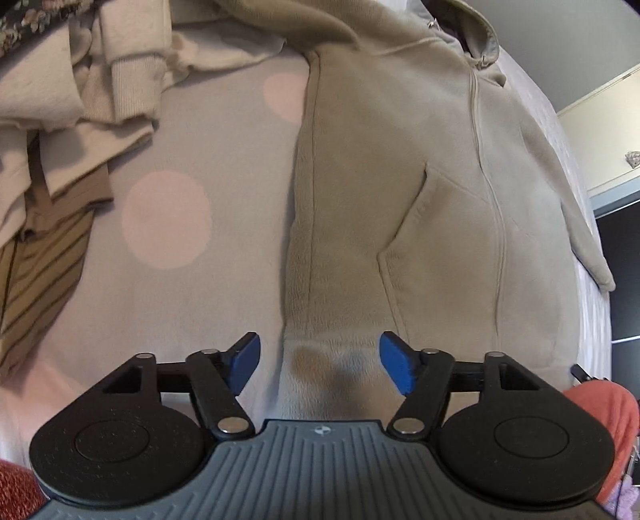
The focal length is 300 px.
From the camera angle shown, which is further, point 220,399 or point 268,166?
point 268,166

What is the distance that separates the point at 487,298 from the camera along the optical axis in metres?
0.26

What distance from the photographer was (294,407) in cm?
18.2

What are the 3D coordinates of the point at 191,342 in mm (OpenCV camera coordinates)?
(-80, 44, 175)

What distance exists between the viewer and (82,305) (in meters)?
0.15

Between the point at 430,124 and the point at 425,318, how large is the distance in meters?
0.20

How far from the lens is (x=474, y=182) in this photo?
11.55 inches

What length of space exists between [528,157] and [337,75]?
0.37 m

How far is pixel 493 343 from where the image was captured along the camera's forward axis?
0.26 metres

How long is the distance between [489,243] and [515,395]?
257 mm

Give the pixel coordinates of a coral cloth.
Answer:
(603, 417)

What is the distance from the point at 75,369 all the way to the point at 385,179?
0.889ft

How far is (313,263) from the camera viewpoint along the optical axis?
208 millimetres

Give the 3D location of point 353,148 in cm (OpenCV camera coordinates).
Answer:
(2.9, -10.3, 23.9)

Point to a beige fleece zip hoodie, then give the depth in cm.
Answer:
[420,192], 24.4 cm

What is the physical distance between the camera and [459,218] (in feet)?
0.87

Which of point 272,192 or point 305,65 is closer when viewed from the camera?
point 272,192

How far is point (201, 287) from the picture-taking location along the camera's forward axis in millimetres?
186

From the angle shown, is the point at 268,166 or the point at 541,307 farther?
the point at 541,307
